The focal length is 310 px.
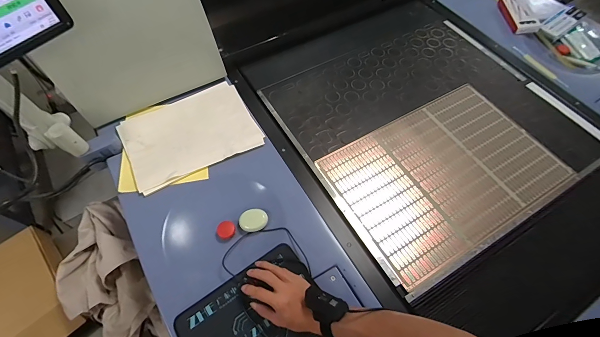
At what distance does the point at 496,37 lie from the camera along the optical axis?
0.97m

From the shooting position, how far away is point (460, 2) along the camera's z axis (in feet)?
3.40

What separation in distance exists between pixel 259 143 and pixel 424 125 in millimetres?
427

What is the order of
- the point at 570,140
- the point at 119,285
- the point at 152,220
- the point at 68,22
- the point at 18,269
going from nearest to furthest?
the point at 68,22 < the point at 152,220 < the point at 119,285 < the point at 570,140 < the point at 18,269

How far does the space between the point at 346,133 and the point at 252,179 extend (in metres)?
0.26

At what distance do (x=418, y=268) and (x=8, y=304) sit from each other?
1192 mm

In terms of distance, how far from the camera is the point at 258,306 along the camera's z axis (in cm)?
56.0

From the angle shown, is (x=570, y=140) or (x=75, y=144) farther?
(x=570, y=140)

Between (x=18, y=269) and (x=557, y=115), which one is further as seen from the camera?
(x=18, y=269)

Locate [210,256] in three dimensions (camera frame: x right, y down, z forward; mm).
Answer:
(-188, 184, 646)

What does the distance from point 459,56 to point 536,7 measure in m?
0.50

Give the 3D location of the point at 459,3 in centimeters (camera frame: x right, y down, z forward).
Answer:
(53.6, -55.5, 103.7)

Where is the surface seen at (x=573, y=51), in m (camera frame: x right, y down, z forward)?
(0.871, -0.374, 0.983)

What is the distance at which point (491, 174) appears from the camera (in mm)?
731

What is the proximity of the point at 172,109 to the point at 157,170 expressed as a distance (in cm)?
18.5

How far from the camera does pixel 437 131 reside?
0.79 m

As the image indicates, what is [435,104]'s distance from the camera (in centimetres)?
82.8

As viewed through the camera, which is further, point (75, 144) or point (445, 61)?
point (445, 61)

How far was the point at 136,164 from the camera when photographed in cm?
73.3

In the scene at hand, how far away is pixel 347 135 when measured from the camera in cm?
78.1

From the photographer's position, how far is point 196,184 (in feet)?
2.36

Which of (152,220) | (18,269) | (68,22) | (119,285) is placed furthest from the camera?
(18,269)

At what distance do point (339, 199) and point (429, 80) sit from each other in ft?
1.52
